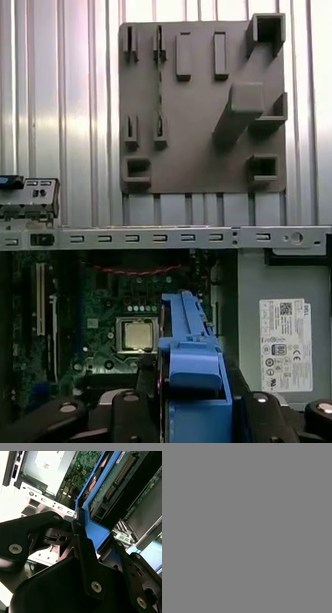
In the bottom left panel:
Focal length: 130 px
What is the depth value of the disk seen at <113, 479>? A rough figure will do. 12 cm
What's the difference between how far the spot at pixel <124, 540> is and how far the spot at pixel <100, 510> is from the camera? A rough figure will do. 20 cm
I'd like the distance from the camera to the spot at pixel <65, 600>. A rough figure will do. 6 cm
Judge whether the spot at pixel <138, 599> lies more than 10 cm away from the camera. (yes/no) No
